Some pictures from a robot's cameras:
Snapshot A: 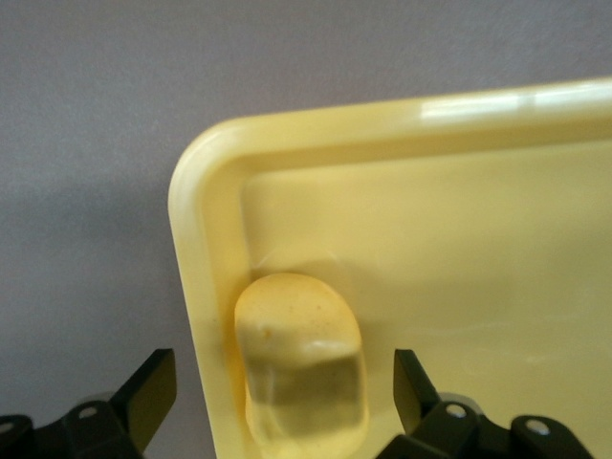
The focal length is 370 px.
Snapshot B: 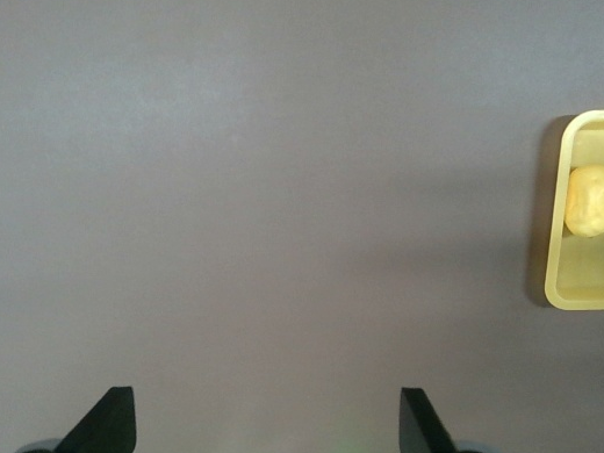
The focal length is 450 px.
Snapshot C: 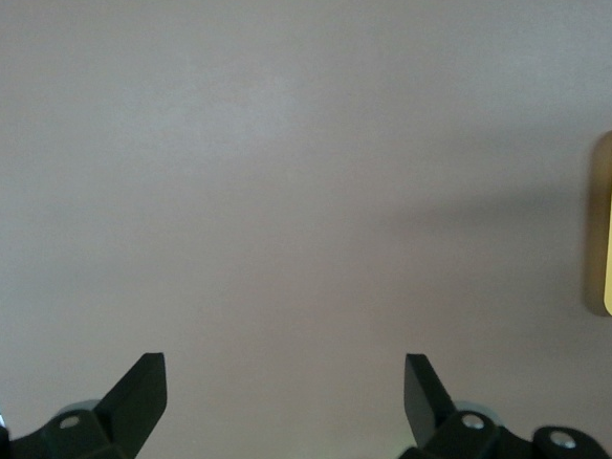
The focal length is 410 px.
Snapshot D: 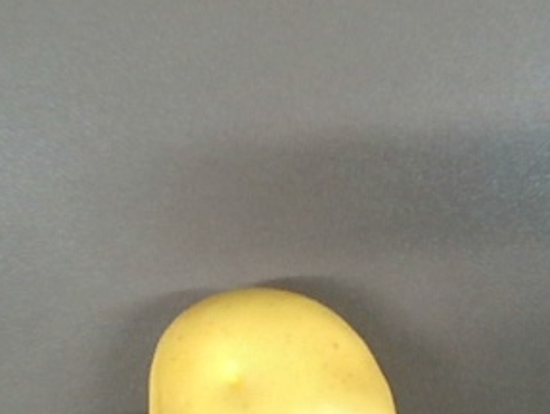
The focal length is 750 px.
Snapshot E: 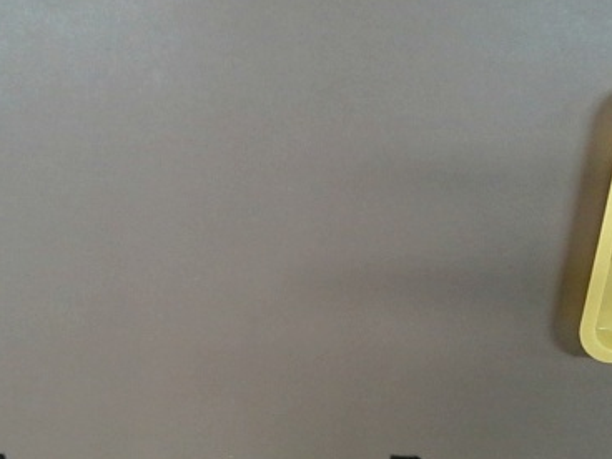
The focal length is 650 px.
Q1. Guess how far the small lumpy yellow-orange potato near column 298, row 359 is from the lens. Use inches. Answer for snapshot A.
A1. It's roughly 6.4 in from the lens.

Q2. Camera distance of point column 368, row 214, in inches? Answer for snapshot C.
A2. About 22.9 in.

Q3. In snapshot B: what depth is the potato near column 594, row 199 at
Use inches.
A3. 22.3 in or so.

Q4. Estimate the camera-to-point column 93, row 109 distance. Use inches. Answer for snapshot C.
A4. Approximately 23.6 in.

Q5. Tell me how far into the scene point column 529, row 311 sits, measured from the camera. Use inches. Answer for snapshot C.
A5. 23.0 in.

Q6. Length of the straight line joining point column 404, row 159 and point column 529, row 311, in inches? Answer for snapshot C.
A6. roughly 11.4 in

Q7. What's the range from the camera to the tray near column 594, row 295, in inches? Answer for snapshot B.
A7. About 24.6 in.

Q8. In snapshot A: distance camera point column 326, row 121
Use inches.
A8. I'd estimate 6.1 in.

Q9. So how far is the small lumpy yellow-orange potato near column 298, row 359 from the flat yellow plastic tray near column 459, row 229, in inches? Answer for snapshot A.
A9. It's about 3.9 in.

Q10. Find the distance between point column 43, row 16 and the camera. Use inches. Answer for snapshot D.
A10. It's 7.6 in away.

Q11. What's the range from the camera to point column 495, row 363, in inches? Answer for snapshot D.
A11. 7.8 in, roughly.

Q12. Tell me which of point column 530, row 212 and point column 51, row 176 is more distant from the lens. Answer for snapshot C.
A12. The farther one is point column 51, row 176.

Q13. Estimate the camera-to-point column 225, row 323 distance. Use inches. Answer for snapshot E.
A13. 25.3 in or so.

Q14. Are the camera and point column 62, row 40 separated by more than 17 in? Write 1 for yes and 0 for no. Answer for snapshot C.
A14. 1

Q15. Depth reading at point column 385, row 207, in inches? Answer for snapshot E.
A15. I'd estimate 24.7 in.

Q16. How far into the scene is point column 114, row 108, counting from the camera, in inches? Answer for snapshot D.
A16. About 7.6 in from the camera.

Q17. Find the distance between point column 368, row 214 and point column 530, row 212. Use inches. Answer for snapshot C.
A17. About 8.7 in.

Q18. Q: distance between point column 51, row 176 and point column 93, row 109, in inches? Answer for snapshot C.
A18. Best guess: 5.2 in.

